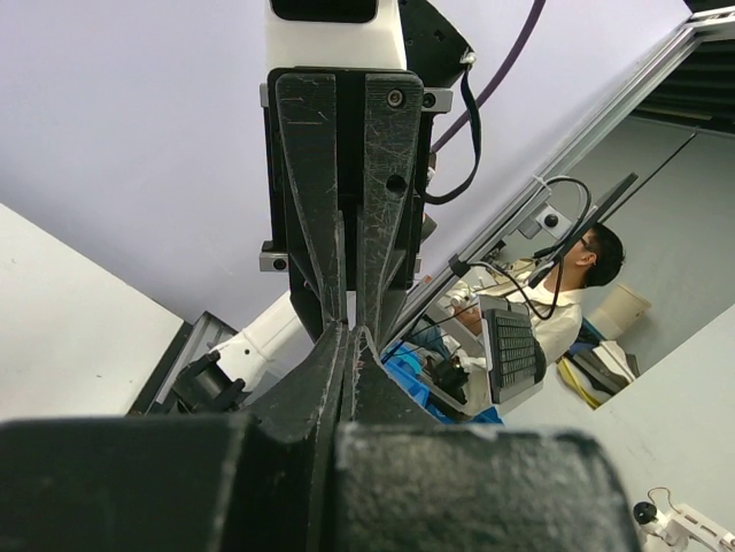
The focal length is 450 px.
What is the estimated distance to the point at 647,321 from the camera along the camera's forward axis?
9.384ft

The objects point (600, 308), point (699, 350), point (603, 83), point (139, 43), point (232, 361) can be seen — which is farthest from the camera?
point (600, 308)

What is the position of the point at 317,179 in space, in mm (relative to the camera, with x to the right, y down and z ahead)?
(-18, -38, 169)

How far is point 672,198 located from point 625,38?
3.32 m

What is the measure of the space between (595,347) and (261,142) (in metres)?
2.71

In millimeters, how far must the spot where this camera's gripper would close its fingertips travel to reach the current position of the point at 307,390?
60

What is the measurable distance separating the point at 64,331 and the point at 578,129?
0.83 metres

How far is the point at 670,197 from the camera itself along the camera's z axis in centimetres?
341.2

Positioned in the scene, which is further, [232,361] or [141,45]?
[141,45]

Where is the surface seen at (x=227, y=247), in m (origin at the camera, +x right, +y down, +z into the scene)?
(-0.247, -0.060, 0.812)

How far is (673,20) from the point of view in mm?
683

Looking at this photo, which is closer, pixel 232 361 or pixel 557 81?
pixel 232 361

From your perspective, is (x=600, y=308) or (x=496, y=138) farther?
(x=600, y=308)

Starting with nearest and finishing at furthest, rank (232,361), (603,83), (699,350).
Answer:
(232,361) < (603,83) < (699,350)

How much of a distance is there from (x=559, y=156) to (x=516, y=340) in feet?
1.05

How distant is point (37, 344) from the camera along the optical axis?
56.8 cm

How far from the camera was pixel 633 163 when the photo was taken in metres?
3.84

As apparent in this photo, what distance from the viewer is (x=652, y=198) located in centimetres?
352.6

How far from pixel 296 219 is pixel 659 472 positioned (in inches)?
100.58

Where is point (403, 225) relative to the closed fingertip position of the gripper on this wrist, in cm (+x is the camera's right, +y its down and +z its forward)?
(2.2, -4.2, 5.3)

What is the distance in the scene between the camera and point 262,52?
681 millimetres

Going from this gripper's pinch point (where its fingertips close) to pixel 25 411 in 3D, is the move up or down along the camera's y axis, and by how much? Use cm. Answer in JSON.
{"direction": "down", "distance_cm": 12.7}

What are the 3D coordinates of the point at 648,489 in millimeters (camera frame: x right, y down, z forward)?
(1331, 976, 2097)

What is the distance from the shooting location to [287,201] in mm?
195

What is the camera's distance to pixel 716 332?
7.672 ft

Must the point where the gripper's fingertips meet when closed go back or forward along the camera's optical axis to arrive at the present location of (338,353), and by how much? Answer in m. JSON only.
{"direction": "back", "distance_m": 0.036}

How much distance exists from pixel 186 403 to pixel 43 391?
165mm
